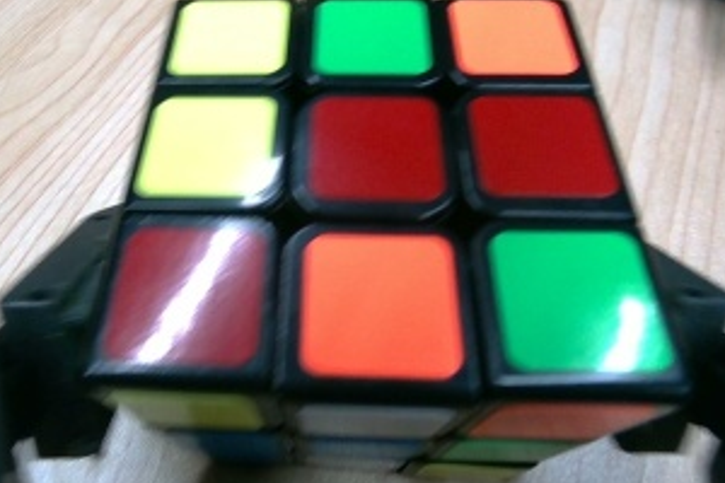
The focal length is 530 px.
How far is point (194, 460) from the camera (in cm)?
9.9
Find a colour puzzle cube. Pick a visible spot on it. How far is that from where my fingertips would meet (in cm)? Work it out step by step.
Where the fingertips would meet: pixel (351, 255), depth ≈ 11.2 cm
Colour puzzle cube: pixel (380, 303), depth ≈ 5.8 cm
Ahead = object depth − fingertip depth = 5.8 − 11.2 = -5.4 cm
Right of the fingertips ≈ -0.1 cm
Down from the fingertips ≈ 0.4 cm
Total distance = √(ahead² + right² + down²) = √((-5.4)² + (-0.1)² + 0.4²) = 5.4 cm
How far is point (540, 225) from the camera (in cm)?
6.2
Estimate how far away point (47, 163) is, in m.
0.13
